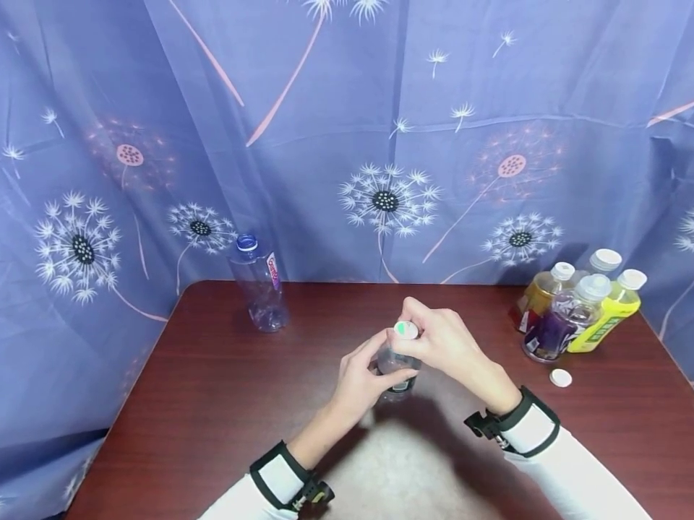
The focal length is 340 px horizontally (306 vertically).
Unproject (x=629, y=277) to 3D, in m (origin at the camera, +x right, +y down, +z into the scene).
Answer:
(0.423, 0.030, 0.514)

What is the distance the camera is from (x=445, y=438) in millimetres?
550

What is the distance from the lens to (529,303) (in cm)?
64.0

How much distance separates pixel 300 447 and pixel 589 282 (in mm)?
475

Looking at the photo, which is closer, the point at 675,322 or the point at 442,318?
the point at 442,318

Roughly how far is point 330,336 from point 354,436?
0.211 m

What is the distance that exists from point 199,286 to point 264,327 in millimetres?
216

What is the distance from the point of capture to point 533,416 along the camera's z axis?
1.212 feet

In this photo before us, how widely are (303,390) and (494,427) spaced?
0.342 meters

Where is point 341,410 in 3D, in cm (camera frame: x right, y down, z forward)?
(-0.7, 21.4, 44.1)

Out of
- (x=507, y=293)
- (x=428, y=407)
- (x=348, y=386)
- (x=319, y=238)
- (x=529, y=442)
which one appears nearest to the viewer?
(x=529, y=442)

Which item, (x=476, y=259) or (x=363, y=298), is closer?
(x=476, y=259)

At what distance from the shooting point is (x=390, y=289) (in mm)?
821

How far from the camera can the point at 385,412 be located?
1.900 ft

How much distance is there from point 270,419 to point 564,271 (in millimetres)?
563

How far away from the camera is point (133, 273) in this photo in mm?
630

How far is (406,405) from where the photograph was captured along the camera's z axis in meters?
0.586

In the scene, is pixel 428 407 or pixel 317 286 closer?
pixel 428 407

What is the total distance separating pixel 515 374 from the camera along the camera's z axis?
2.082 feet

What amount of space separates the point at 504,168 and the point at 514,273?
0.290m

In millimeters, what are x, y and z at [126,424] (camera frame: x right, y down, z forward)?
(-366, 305, 574)

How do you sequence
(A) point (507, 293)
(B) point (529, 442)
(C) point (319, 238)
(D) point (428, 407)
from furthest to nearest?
(A) point (507, 293), (C) point (319, 238), (D) point (428, 407), (B) point (529, 442)

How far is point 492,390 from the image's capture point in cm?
39.4
